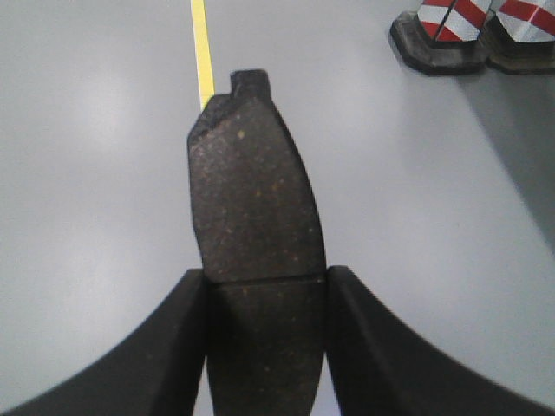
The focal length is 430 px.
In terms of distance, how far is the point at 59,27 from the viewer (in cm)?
166.2

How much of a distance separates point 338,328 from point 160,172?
1.255 meters

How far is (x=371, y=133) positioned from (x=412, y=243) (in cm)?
43.5

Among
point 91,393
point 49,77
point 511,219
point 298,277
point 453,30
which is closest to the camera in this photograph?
point 91,393

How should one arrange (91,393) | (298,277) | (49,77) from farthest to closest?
(49,77) → (298,277) → (91,393)

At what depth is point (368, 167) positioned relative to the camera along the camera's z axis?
1423 mm

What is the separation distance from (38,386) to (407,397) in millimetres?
1095

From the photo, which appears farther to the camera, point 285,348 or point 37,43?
point 37,43

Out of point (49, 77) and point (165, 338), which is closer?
point (165, 338)

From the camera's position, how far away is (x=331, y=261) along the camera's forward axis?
3.959 feet

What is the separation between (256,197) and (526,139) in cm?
178.0

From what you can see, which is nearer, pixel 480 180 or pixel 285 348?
pixel 285 348

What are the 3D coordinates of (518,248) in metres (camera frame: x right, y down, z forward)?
(0.760, 0.181, 1.311)

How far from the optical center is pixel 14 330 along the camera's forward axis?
1.007 meters

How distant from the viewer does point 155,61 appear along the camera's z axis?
5.262 feet

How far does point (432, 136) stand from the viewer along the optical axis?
154.7cm

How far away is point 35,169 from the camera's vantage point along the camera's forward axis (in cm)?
126.9

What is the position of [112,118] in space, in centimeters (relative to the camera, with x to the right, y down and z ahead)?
(-51.0, -23.2, 141.6)

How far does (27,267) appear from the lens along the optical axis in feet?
3.599

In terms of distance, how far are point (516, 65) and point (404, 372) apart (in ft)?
6.872

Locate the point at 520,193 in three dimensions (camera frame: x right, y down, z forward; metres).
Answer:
(0.845, 0.017, 1.442)

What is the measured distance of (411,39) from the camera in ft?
5.893

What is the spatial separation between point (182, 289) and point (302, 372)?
0.041 metres
